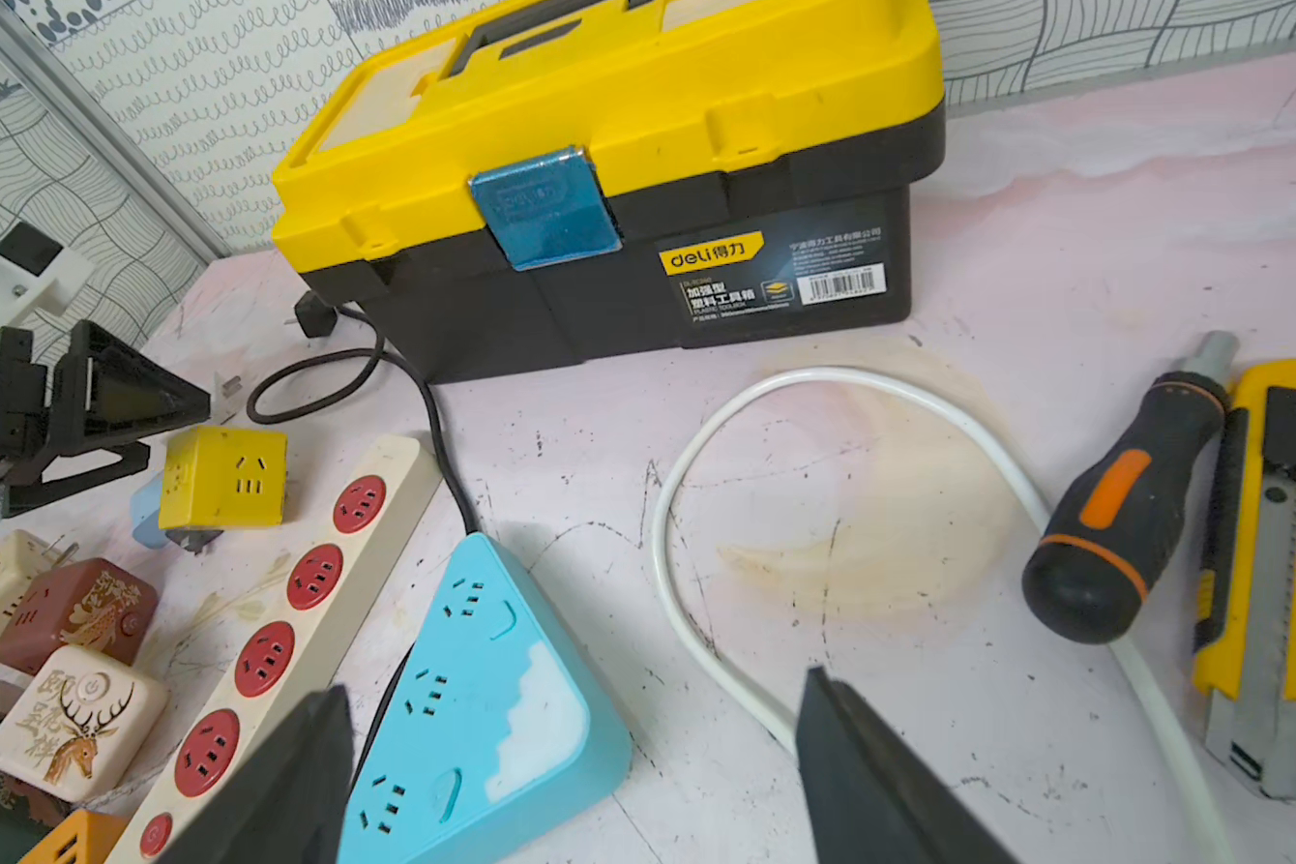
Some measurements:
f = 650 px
Let me know the depth of the blue charger at 502,739. Roughly is fine. Spell it out.

two hundred fifty-nine millimetres

Is the beige cube socket at 70,735 more than 100 millimetres wide, edge to edge?

nope

Please tell me the depth of the red cube socket at 89,607 as seen from the camera. Roughly is fine. Spell it out.

four hundred eighteen millimetres

